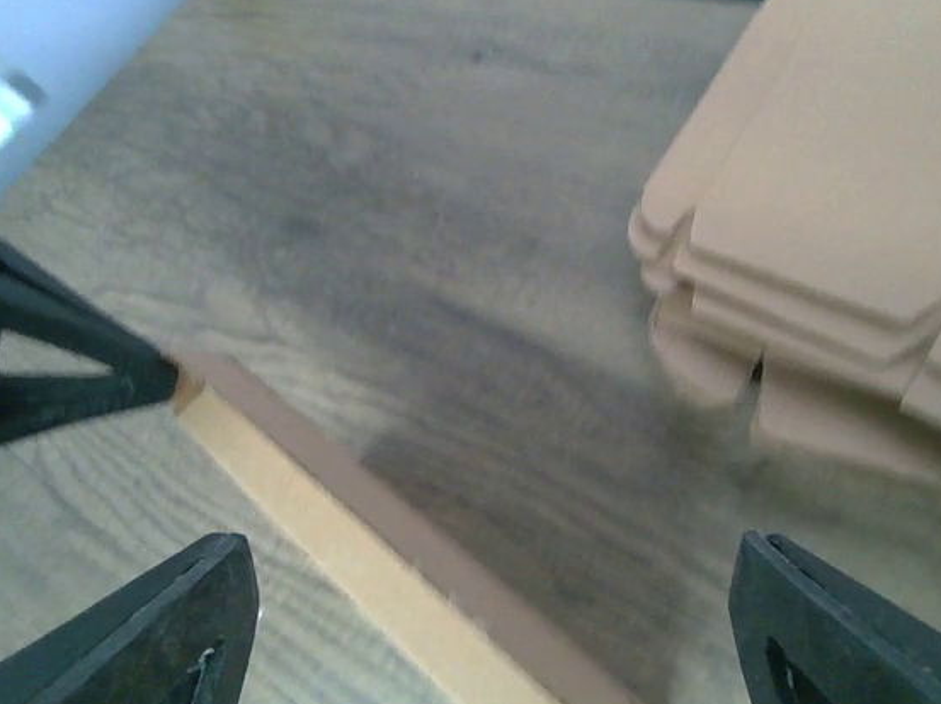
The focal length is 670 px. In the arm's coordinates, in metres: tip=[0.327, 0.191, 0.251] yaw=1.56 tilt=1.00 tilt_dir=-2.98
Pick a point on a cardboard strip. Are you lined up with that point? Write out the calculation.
Cardboard strip: pixel (496, 657)
Spot straight below the gripper: (631, 679)
Offset right in the image ~ -0.026 m
Offset up in the image ~ -0.002 m
Image right, in the arm's axes = (cos(yaw), sin(yaw)) = (cos(1.56), sin(1.56)) = (0.011, 1.000)
Image up, in the arm's axes = (-sin(yaw), cos(yaw)) = (-1.000, 0.011)
Move = offset right * image right + offset up * image up = -0.026 * (0.011, 1.000) + (-0.002) * (-1.000, 0.011) = (0.002, -0.026) m
Target = tip + move = (0.327, 0.191) + (0.002, -0.026) = (0.329, 0.165) m
Distance to move = sqrt(0.002**2 + (-0.026)**2) = 0.026 m
Lined up (within 0.02 m)? 0.026 >= 0.02, so no
